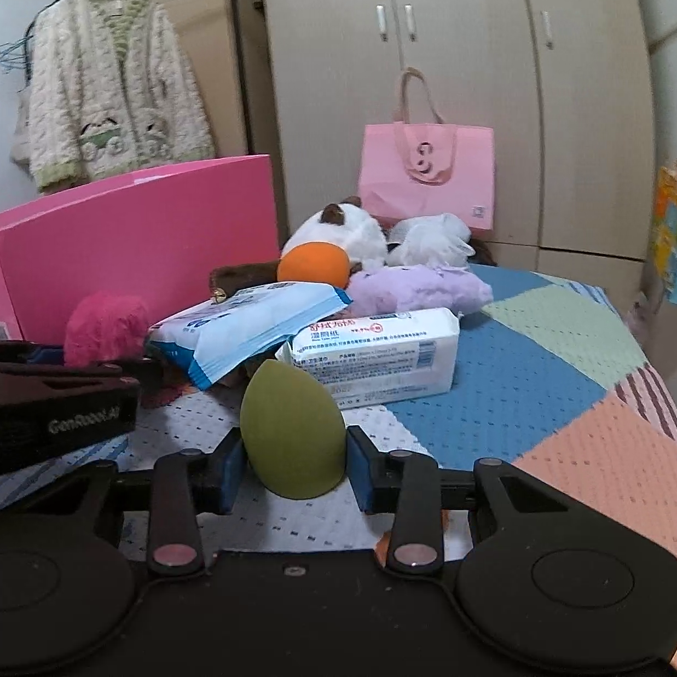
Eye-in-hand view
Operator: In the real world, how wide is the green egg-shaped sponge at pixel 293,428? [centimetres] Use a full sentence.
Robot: The green egg-shaped sponge at pixel 293,428 is roughly 3.5 centimetres across.
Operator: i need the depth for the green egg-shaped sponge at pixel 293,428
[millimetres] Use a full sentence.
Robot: From the viewpoint of this photo, the green egg-shaped sponge at pixel 293,428 is 129 millimetres away.
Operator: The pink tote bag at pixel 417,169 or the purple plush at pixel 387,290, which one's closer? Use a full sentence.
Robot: Between the pink tote bag at pixel 417,169 and the purple plush at pixel 387,290, the nearer to the camera turns out to be the purple plush.
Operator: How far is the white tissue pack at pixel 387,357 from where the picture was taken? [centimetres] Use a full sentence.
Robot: Measured from the camera, the white tissue pack at pixel 387,357 is 17.7 centimetres away.
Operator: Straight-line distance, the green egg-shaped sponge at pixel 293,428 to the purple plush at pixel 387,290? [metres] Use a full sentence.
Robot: The straight-line distance between the green egg-shaped sponge at pixel 293,428 and the purple plush at pixel 387,290 is 0.110 metres.
